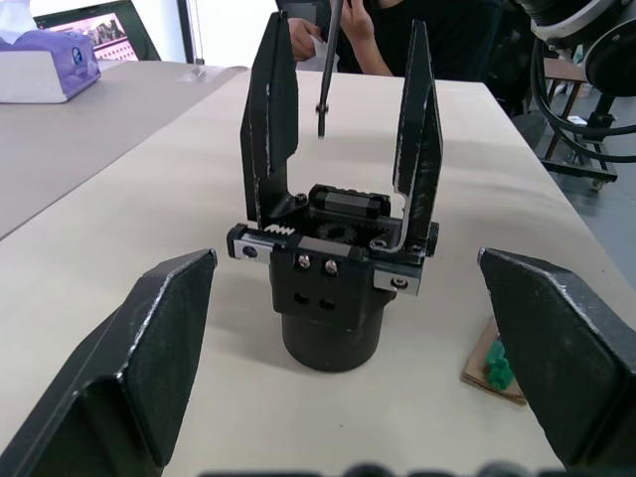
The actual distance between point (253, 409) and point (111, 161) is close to 11.3in.
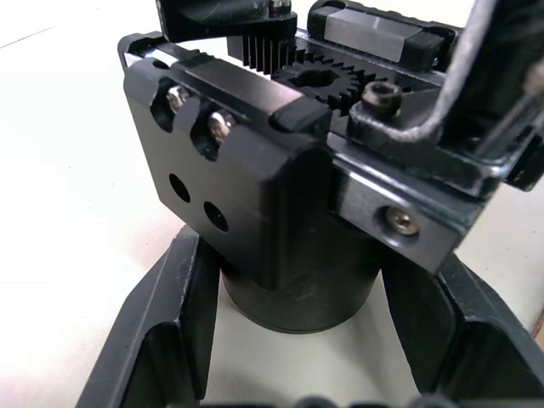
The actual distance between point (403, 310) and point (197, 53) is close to 2.7in.
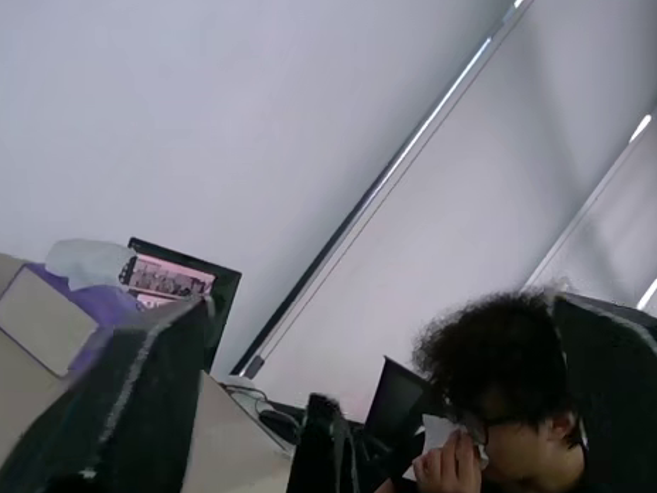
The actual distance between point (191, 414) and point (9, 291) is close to 19.9in.
